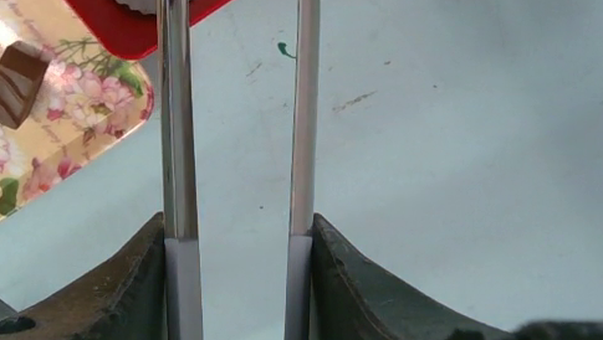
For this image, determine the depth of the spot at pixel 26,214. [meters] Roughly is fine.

0.30 meters

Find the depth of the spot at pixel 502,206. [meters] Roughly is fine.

0.33 meters

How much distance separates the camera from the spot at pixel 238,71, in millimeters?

267 millimeters

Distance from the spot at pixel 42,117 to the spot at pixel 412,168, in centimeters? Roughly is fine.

20 centimeters

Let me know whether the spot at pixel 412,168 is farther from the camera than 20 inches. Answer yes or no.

No

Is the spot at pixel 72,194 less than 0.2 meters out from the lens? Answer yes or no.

No

